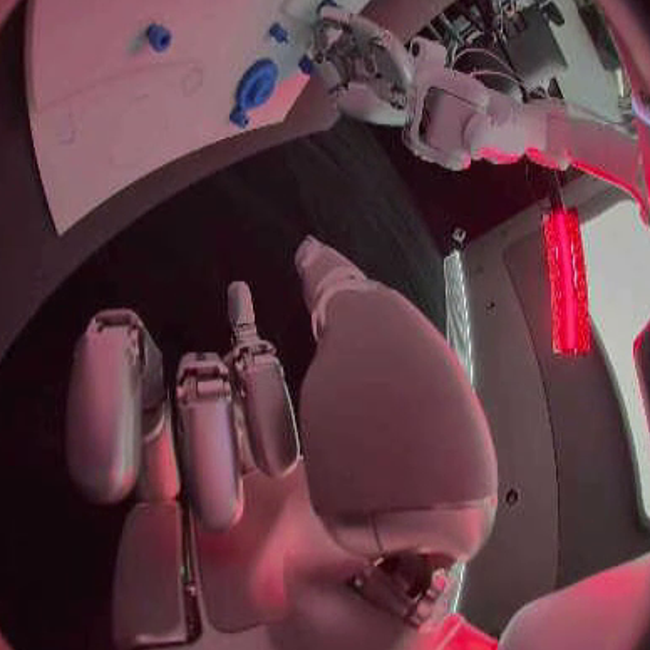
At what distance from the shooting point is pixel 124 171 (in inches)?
5.66

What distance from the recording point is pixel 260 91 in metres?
0.211

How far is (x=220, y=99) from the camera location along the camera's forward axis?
0.628 feet

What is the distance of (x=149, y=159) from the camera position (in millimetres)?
166

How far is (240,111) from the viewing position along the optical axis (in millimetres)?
228
